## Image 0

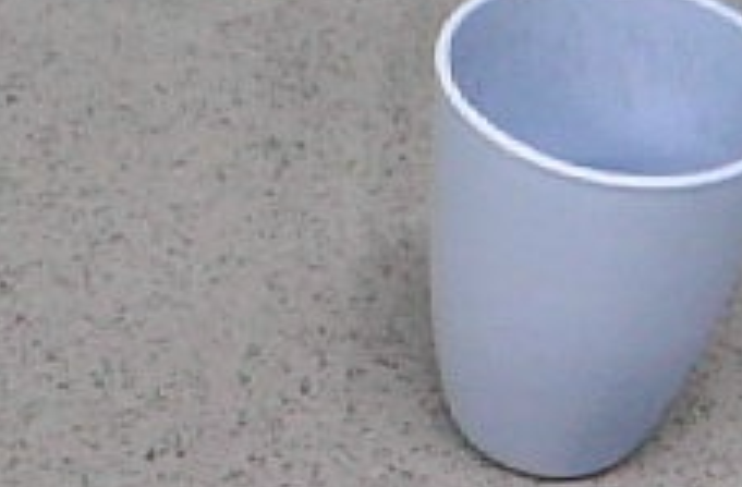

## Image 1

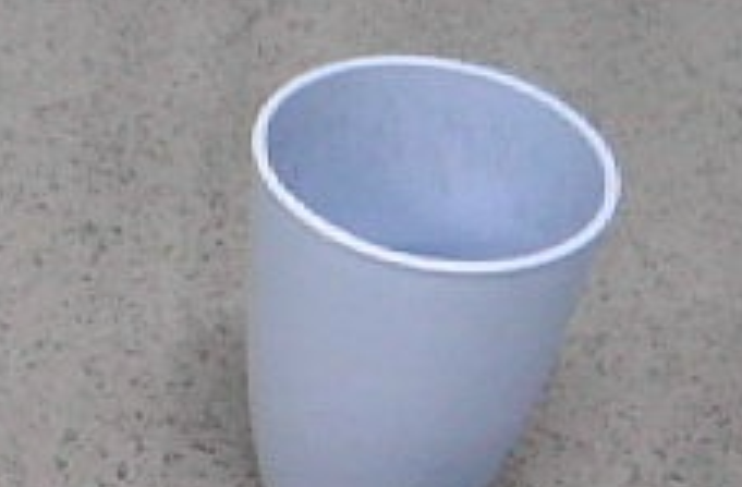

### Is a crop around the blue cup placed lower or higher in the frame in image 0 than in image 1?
higher

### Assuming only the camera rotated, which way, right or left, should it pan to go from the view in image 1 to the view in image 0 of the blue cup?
left

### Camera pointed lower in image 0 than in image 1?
yes

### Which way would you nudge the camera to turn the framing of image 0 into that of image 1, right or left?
right

